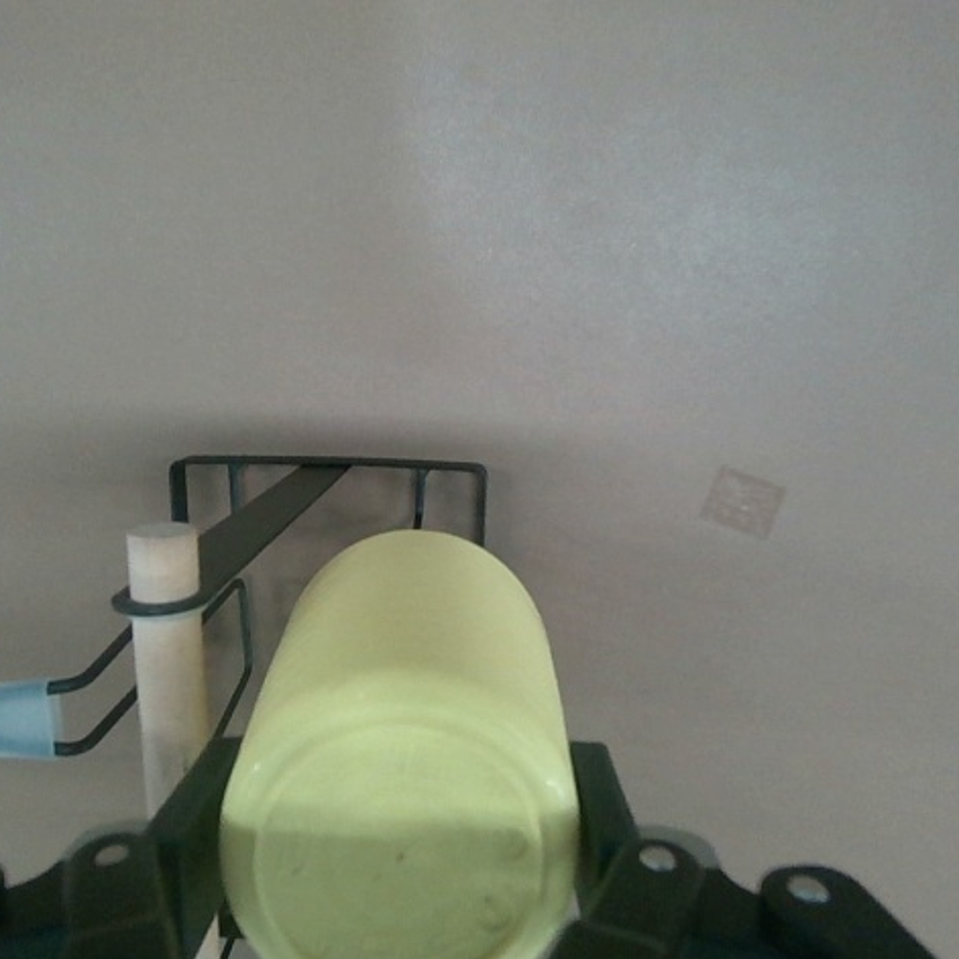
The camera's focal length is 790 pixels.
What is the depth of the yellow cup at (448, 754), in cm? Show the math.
Actual span ~ 5.2 cm
Edge pixels: (241, 754), (567, 754)
Apparent span = 567 - 241 = 326 px
Distance = focal length * actual span / apparent span = 790 * 5.2 / 326 = 12.6 cm
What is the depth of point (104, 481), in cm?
33.9
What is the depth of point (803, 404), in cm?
31.8
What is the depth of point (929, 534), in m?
0.325
